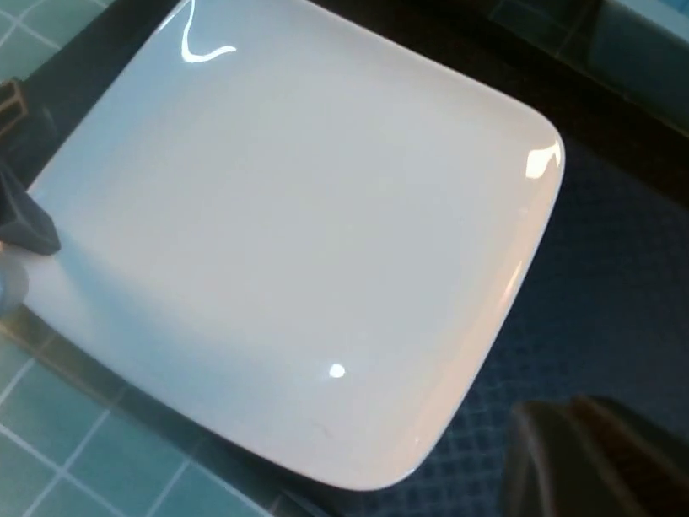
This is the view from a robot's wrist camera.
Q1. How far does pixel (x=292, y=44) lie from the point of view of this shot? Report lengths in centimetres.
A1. 45 centimetres or so.

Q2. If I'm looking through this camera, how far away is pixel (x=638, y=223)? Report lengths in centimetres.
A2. Pixel (x=638, y=223) sits about 45 centimetres away.

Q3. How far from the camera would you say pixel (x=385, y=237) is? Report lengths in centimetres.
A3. 41 centimetres or so.

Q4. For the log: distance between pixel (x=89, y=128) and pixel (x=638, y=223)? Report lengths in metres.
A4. Around 0.31 metres.

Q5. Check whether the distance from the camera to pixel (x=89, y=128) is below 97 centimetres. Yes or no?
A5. yes

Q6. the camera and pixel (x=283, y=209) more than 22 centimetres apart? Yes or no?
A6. yes

